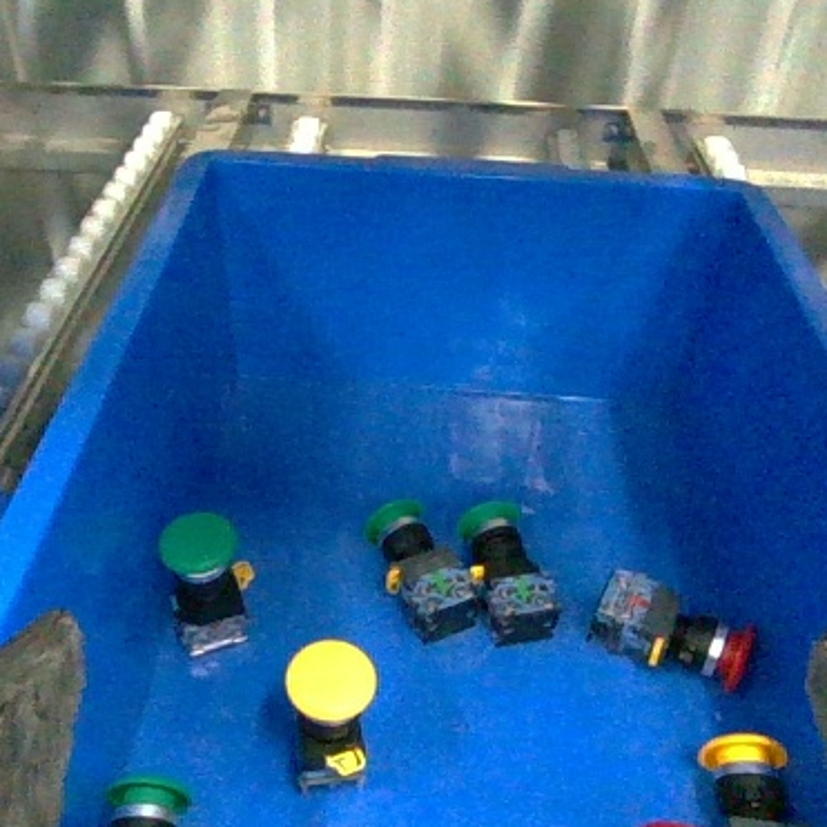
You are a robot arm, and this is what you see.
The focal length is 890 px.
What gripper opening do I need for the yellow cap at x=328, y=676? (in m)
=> approx. 0.04 m
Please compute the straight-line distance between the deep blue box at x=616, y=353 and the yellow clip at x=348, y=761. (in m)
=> approx. 0.37 m
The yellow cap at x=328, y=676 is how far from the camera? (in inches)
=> approx. 15 in
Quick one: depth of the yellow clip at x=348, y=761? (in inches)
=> approx. 16 in
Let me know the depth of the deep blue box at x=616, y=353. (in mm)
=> approx. 639 mm
